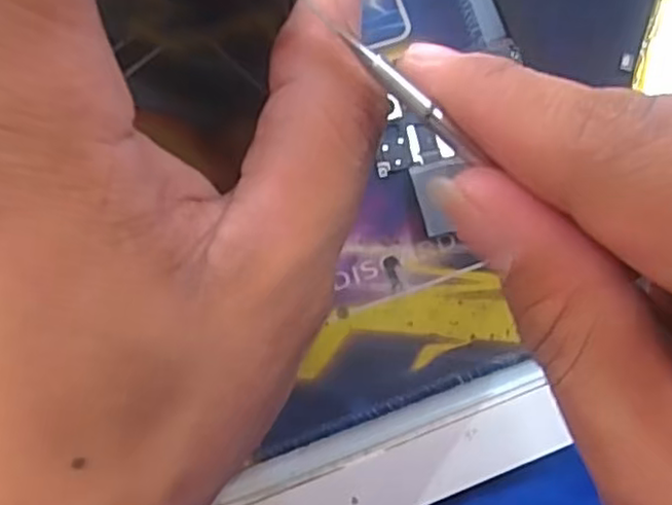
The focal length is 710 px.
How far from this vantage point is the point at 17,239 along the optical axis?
0.102m

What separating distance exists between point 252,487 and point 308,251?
0.161 meters

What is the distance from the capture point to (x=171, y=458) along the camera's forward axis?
0.121 m

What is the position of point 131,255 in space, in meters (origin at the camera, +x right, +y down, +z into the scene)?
(-0.028, 0.001, 0.109)

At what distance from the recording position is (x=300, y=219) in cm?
12.7

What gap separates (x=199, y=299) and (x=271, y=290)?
1.2 cm

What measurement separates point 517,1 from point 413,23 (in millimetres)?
42

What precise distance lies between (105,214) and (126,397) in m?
0.029

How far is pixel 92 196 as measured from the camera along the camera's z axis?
0.341 feet

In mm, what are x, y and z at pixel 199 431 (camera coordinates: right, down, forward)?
(-22, 31, 123)

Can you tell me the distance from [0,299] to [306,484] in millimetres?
180

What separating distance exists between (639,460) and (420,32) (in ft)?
0.698

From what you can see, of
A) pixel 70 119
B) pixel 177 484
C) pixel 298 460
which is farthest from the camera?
pixel 298 460

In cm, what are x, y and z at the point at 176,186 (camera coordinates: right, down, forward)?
(-2.5, -1.0, 12.2)

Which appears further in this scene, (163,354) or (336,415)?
(336,415)

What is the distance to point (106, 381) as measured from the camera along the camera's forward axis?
111mm

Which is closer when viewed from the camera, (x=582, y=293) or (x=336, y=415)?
(x=582, y=293)

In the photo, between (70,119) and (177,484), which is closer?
(70,119)

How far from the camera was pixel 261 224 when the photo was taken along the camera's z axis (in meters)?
0.125

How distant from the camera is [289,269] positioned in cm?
12.6

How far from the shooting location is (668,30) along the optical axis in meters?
0.270

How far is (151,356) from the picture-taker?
0.371 ft

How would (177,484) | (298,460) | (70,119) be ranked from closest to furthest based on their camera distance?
(70,119), (177,484), (298,460)
